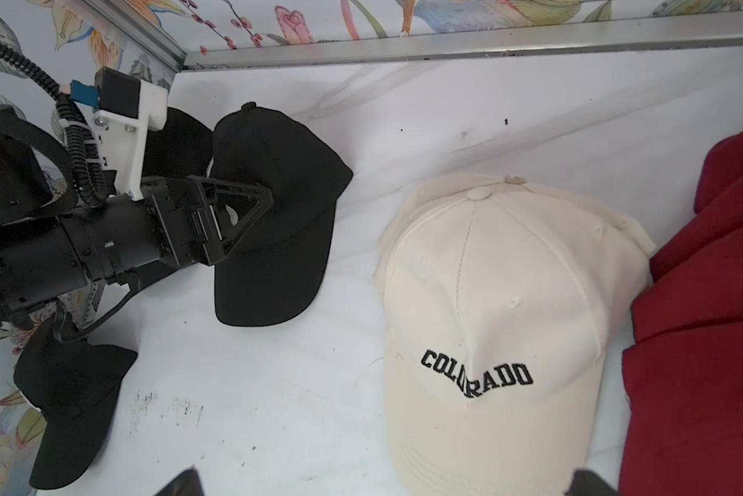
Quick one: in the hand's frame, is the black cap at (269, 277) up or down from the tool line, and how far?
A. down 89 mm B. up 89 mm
A
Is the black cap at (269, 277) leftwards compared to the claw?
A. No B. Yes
B
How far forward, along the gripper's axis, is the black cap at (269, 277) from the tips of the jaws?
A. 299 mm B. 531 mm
A
